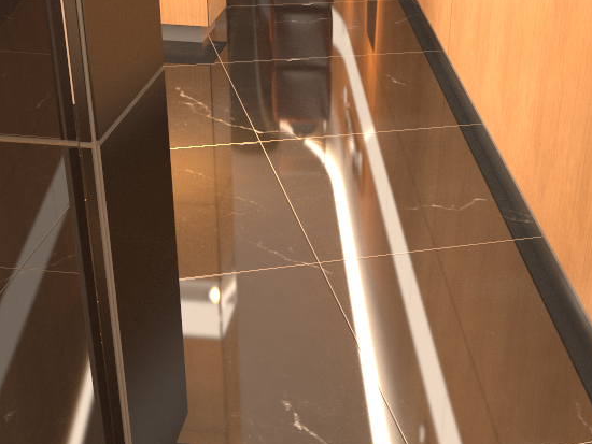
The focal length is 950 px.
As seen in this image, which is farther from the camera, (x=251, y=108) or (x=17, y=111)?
(x=251, y=108)

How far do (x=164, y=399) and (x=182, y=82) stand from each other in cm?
267

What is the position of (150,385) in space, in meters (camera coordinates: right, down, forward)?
(-0.30, 0.34, 1.99)

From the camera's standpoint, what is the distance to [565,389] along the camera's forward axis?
2491mm

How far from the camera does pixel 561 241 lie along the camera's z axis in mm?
2858

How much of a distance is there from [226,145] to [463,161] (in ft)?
3.14

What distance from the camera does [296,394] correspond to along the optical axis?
2.49 metres

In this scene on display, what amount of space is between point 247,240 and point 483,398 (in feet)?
3.51

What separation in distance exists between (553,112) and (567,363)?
0.81 metres

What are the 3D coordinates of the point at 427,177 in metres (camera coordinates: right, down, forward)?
(0.51, -0.17, 3.64)

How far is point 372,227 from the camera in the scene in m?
3.29

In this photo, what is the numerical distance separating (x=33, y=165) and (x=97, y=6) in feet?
1.24

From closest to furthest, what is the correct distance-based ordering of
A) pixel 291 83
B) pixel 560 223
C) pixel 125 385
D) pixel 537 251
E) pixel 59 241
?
pixel 59 241
pixel 125 385
pixel 560 223
pixel 537 251
pixel 291 83

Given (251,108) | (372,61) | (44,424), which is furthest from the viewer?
(372,61)

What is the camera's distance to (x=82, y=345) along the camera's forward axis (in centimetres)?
157

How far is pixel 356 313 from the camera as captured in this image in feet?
9.26

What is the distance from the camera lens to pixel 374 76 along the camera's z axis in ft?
15.3

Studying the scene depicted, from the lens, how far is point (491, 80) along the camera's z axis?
12.2 ft

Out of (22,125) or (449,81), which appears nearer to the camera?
(22,125)

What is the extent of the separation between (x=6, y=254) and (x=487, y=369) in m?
1.72

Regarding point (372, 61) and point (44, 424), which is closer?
point (44, 424)

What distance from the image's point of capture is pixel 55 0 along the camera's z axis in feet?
4.66

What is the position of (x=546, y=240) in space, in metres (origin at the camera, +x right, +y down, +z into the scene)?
(0.85, 0.06, 3.20)
